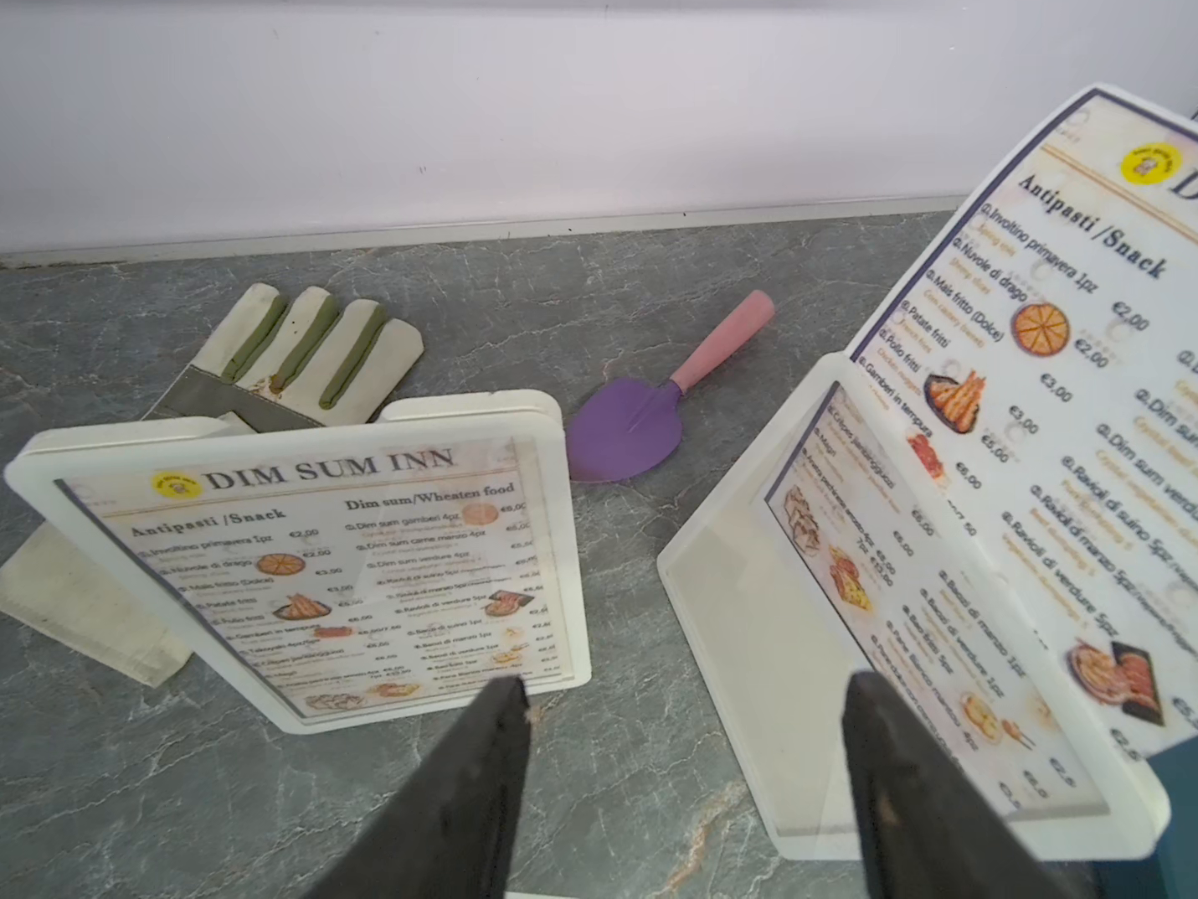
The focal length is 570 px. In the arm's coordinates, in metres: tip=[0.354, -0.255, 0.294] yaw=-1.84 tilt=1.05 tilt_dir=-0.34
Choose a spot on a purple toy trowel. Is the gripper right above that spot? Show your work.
Purple toy trowel: pixel (647, 417)
Going straight down, the gripper lands at: (614, 761)
Gap right in the picture ≈ 0.014 m
Gap up in the picture ≈ 0.210 m
Picture right, in the arm's axes = (cos(yaw), sin(yaw)) = (cos(-1.84), sin(-1.84)) = (-0.266, -0.964)
Picture up, in the arm's axes = (-sin(yaw), cos(yaw)) = (0.964, -0.266)
Move = gap right · picture right + gap up · picture up = 0.014 · (-0.266, -0.964) + 0.210 · (0.964, -0.266) = (0.199, -0.069) m
Target = tip + move = (0.354, -0.255) + (0.199, -0.069) = (0.553, -0.324) m
Distance to move = √(0.199² + (-0.069)²) = 0.211 m
Lined up (within 0.02 m)? 0.211 ≥ 0.02, so no
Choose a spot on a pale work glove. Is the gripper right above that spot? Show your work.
Pale work glove: pixel (299, 353)
Going straight down, the gripper lands at: (614, 761)
Gap right in the picture ≈ -0.253 m
Gap up in the picture ≈ 0.247 m
Picture right, in the arm's axes = (cos(yaw), sin(yaw)) = (cos(-1.84), sin(-1.84)) = (-0.266, -0.964)
Picture up, in the arm's axes = (-sin(yaw), cos(yaw)) = (0.964, -0.266)
Move = gap right · picture right + gap up · picture up = -0.253 · (-0.266, -0.964) + 0.247 · (0.964, -0.266) = (0.305, 0.178) m
Target = tip + move = (0.354, -0.255) + (0.305, 0.178) = (0.659, -0.077) m
Distance to move = √(0.305² + 0.178²) = 0.353 m
Lined up (within 0.02 m)? 0.353 ≥ 0.02, so no
